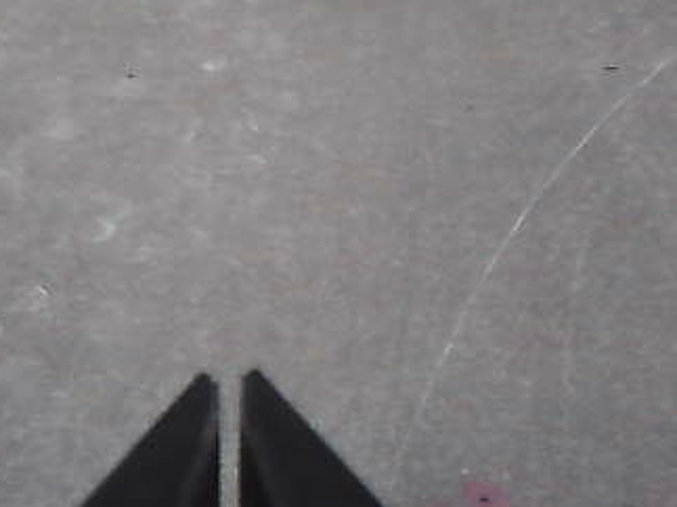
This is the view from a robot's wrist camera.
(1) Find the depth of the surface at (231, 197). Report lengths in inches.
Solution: 14.2
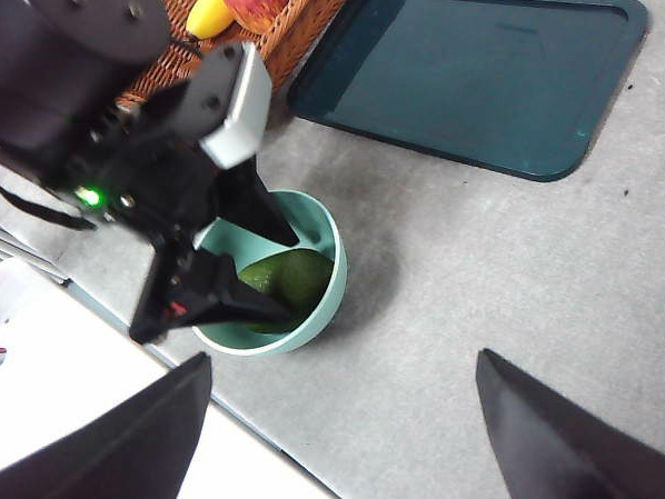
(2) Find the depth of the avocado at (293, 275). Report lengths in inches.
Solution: 13.1
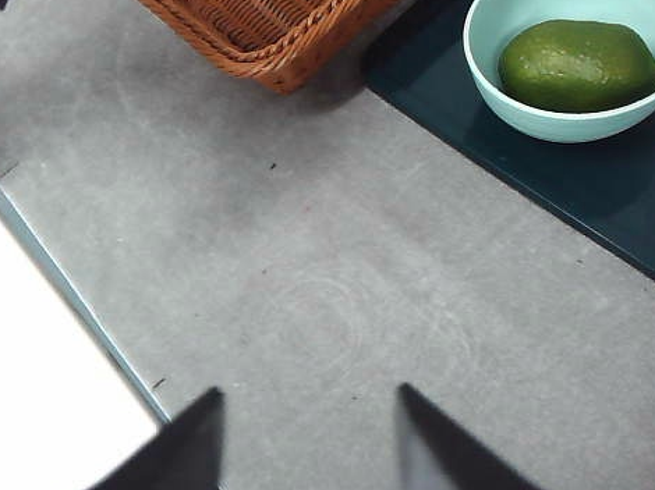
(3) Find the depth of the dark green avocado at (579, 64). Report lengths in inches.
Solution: 13.4
